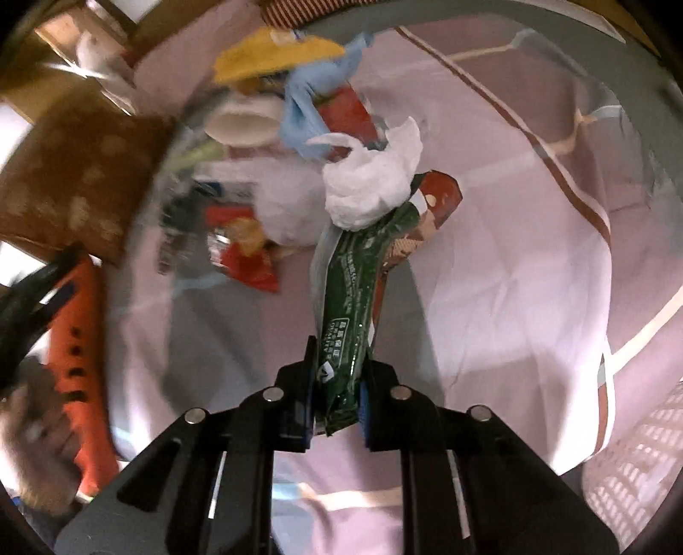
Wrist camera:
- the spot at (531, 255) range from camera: 5.6 inches
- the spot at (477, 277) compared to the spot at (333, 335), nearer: the spot at (333, 335)
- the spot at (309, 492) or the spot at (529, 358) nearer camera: the spot at (529, 358)
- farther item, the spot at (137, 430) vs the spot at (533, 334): the spot at (137, 430)
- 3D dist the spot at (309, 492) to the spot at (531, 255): 9.0 inches
